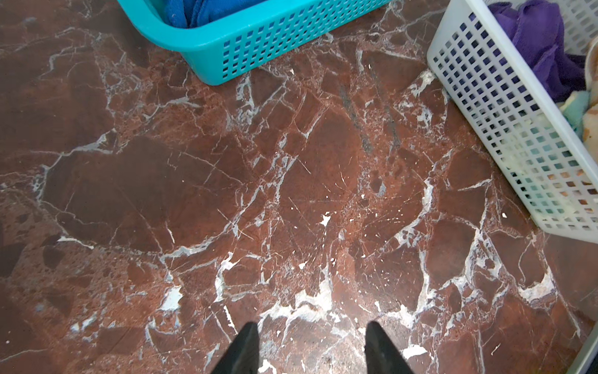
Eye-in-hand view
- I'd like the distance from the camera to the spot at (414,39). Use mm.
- 344 millimeters
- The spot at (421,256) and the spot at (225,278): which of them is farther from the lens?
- The spot at (421,256)
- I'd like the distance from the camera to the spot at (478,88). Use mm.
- 279 millimeters
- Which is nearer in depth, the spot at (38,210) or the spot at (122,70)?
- The spot at (38,210)
